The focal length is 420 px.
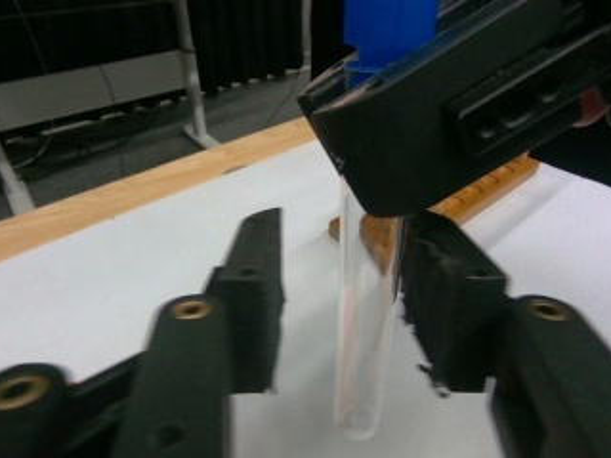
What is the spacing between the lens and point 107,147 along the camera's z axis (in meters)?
1.832

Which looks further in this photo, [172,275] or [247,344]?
[172,275]

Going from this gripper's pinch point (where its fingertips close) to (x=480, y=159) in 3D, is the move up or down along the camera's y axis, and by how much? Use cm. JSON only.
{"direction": "up", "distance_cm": 2.0}

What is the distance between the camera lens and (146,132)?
6.434 feet

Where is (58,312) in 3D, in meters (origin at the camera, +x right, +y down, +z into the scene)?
(-0.173, 0.058, 0.288)

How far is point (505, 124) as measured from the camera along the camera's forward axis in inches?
2.64

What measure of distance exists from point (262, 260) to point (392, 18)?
1.96 inches

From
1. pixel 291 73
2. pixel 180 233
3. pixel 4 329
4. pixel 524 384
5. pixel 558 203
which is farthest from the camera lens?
pixel 291 73

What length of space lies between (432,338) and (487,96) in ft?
0.152

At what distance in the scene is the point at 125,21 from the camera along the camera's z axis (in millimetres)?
1780

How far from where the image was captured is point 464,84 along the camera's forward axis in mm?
66

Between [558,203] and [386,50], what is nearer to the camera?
[386,50]

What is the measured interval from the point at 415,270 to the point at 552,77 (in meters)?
0.043

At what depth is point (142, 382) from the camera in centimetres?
5.6

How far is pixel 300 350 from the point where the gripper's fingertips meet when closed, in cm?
16.7

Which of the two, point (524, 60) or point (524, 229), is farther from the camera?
point (524, 229)

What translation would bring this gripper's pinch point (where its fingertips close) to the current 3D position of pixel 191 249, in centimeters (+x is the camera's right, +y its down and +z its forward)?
(-10.3, 0.9, 22.8)

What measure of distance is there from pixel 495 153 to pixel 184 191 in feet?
1.225

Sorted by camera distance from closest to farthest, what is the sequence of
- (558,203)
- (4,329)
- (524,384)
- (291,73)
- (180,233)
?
(524,384) → (4,329) → (180,233) → (558,203) → (291,73)

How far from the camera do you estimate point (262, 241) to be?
0.092 meters

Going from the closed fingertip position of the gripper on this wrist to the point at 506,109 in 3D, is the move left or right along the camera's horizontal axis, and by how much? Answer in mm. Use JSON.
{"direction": "right", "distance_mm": 23}

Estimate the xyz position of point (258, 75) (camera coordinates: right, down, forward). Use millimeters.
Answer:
(-281, -920, 2482)

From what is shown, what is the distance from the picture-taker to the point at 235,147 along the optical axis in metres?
0.530

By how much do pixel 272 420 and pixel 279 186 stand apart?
0.243 meters

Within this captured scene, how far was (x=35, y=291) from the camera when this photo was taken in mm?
303

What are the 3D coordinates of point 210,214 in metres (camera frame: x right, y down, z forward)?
(-0.086, -0.013, 0.380)

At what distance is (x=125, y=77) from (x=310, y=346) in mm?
1631
